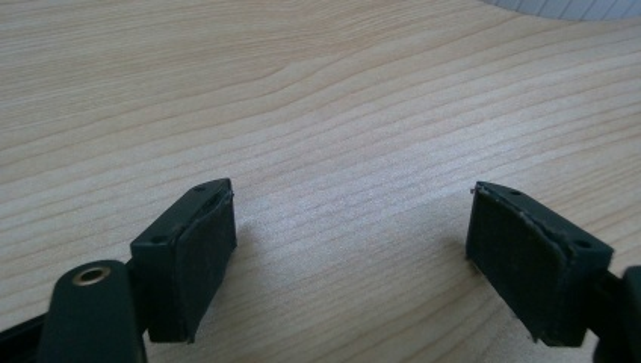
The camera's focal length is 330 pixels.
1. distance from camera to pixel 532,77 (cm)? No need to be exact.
About 14 cm.
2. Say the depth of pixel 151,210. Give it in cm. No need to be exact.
The camera is 11 cm from pixel 151,210.
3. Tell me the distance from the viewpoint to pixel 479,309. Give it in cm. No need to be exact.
10 cm or so.
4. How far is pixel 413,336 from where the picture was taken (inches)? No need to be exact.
Maybe 4 in.
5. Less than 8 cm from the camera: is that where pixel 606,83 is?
Nope.
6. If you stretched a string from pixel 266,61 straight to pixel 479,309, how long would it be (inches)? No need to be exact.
Roughly 5 in.
